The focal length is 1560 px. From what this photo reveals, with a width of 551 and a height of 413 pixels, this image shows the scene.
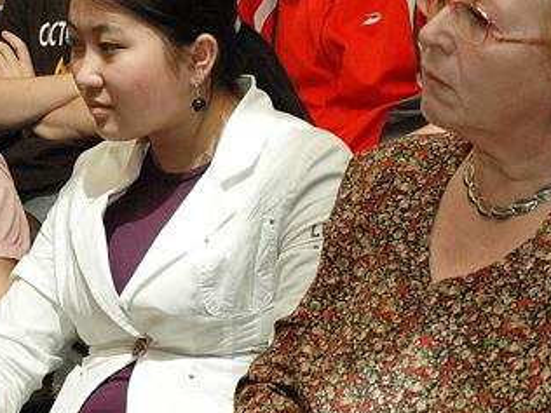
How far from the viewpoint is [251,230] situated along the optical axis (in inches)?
81.2

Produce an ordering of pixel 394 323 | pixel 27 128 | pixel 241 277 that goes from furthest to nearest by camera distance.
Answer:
pixel 27 128
pixel 241 277
pixel 394 323

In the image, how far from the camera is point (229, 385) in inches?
80.5

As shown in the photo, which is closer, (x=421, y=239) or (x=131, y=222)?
(x=421, y=239)

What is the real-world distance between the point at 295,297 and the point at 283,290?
0.02 meters

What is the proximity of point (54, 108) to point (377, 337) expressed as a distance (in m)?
1.73

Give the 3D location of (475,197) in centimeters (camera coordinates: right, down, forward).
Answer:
(21, -1, 161)

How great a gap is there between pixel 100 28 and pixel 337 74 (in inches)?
39.4

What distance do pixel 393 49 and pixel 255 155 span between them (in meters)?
0.95

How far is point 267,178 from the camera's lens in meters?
2.09

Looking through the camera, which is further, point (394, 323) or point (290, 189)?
point (290, 189)

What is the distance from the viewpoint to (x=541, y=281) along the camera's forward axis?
4.86ft

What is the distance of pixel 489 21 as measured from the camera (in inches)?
61.0

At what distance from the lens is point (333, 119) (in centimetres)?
307

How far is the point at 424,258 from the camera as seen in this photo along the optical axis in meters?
1.60

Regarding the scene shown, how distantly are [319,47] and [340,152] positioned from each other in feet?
3.32

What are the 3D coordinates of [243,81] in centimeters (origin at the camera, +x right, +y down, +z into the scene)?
(-5, -18, 225)

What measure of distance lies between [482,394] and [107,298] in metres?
0.75

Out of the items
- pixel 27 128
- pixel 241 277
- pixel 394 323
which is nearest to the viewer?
pixel 394 323

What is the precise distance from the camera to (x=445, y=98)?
1.59 meters

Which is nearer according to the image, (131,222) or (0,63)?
(131,222)

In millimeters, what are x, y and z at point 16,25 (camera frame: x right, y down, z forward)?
(-555, -391, 3416)

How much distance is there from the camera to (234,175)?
2097 mm
